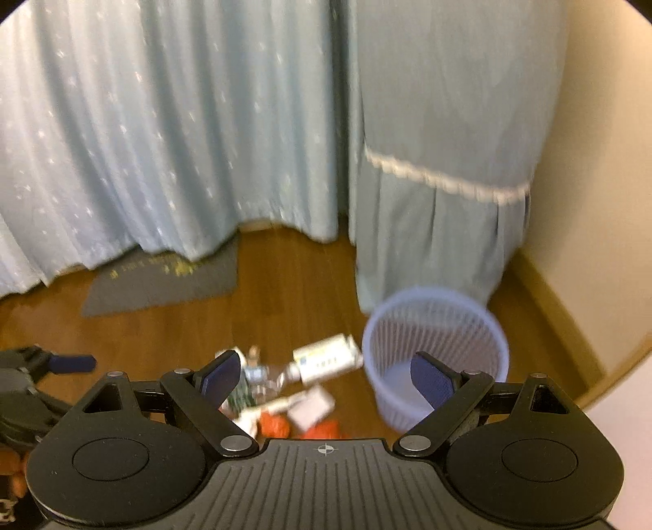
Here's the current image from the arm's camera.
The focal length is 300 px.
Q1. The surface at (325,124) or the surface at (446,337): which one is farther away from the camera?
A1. The surface at (325,124) lies farther out.

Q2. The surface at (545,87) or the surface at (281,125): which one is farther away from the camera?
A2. The surface at (281,125) lies farther out.

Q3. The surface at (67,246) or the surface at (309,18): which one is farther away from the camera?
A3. The surface at (67,246) lies farther out.

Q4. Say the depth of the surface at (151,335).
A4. About 29.8 inches.

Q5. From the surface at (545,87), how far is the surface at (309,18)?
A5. Looks like 20.1 inches.

